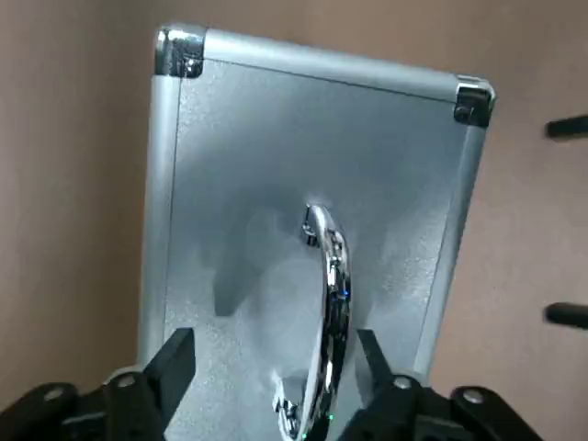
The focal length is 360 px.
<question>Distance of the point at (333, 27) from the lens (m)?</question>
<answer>0.289 m</answer>
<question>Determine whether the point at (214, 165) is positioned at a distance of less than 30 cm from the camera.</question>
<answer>yes</answer>
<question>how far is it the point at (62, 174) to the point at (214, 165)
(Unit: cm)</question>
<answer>21.2 cm</answer>
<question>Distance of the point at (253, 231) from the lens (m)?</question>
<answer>0.164 m</answer>
